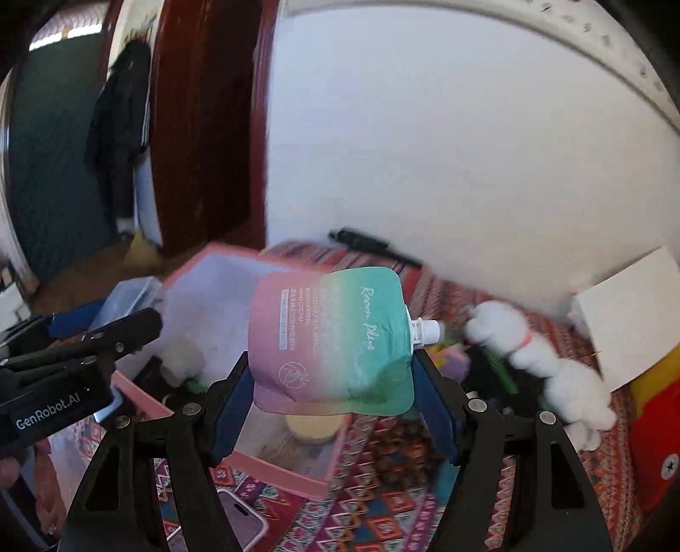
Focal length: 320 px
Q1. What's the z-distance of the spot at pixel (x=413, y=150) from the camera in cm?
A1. 71.6

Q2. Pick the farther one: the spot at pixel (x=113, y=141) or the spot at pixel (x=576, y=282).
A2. spot at pixel (x=113, y=141)

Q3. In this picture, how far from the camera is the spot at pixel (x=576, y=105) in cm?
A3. 48.0

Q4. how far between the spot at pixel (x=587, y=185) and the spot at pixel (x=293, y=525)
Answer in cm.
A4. 88.7

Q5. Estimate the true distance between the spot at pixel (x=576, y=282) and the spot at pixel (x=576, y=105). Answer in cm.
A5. 47.6

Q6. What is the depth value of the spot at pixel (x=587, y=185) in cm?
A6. 56.8

